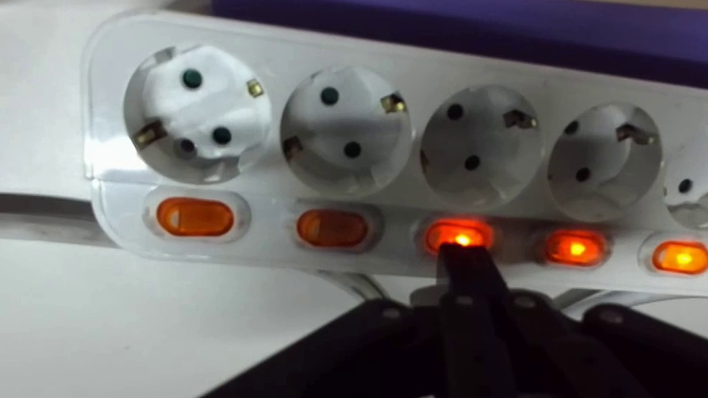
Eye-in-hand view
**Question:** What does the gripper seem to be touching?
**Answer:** A glowing orange switch

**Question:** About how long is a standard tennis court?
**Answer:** About 24 metres (78 feet)

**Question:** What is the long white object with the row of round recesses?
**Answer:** A power strip

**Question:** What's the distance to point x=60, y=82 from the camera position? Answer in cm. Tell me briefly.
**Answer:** Estimated at 18.0 cm.

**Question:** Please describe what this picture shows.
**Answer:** A black gripper reaches toward a lit switch on a white power strip with round sockets and a row of orange switches, three of them glowing.

